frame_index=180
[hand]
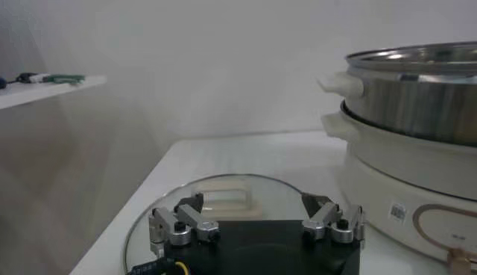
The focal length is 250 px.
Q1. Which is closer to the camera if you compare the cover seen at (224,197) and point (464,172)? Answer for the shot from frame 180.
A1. Point (464,172)

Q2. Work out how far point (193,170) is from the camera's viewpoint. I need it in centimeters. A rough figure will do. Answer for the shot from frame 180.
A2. 54 centimetres

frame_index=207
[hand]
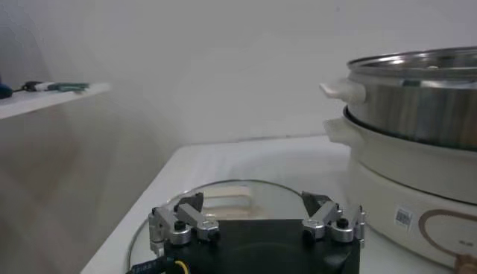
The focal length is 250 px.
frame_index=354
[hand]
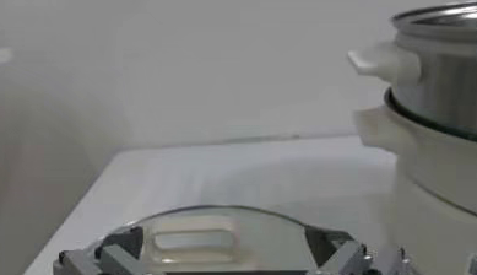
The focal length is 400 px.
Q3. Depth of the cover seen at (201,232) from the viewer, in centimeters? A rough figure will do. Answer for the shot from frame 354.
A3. 34 centimetres

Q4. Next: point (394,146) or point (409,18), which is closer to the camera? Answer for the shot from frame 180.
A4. Point (394,146)

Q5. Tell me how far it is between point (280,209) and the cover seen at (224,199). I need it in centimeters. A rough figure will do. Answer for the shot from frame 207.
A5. 11 centimetres

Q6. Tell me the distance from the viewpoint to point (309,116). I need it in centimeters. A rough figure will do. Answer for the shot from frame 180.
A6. 69 centimetres

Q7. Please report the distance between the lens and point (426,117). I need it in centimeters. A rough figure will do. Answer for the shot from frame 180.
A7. 23 centimetres

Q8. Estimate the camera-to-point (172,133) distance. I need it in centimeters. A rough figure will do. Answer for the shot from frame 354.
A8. 73 centimetres

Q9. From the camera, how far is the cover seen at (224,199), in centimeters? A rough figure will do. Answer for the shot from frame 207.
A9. 33 centimetres

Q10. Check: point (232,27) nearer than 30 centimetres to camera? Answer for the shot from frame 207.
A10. No

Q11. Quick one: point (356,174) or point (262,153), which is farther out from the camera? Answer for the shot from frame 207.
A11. Point (262,153)

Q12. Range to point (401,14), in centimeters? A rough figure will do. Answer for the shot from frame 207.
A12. 59 centimetres

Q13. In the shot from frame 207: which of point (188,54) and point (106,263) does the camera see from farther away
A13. Point (188,54)

